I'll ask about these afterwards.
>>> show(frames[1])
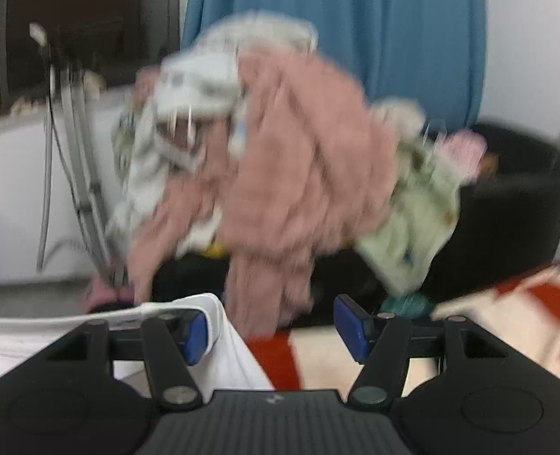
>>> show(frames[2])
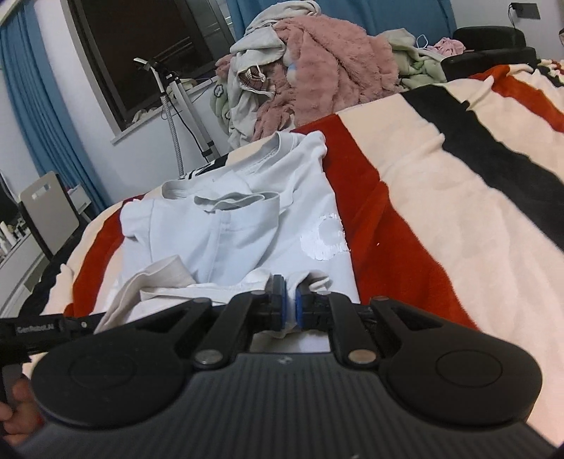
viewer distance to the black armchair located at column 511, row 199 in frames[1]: 30.4 in
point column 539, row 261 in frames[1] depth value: 39.0 in
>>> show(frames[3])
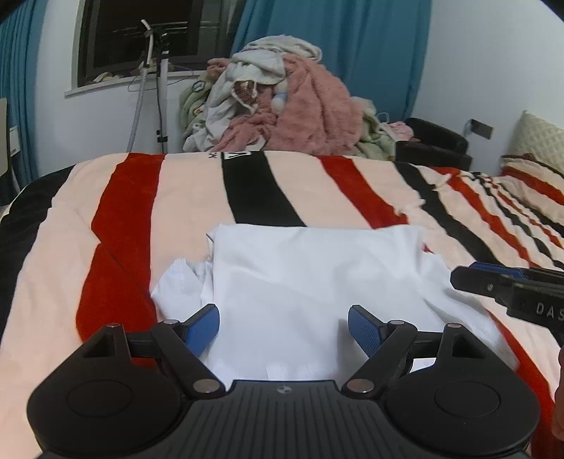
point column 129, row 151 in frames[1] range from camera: 37.1 in
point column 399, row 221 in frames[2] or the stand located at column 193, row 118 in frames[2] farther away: the stand located at column 193, row 118 in frames[2]
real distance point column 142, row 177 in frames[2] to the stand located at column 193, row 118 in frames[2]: 27.5 in
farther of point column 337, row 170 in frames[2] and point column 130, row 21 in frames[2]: point column 130, row 21 in frames[2]
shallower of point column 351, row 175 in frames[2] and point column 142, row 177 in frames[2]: point column 351, row 175 in frames[2]
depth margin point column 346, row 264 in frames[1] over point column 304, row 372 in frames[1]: 24.1 in
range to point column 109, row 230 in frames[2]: 16.5 in
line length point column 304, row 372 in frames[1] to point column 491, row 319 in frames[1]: 8.8 in
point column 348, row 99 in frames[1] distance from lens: 31.5 in
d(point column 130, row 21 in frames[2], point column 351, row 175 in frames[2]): 72.8 in
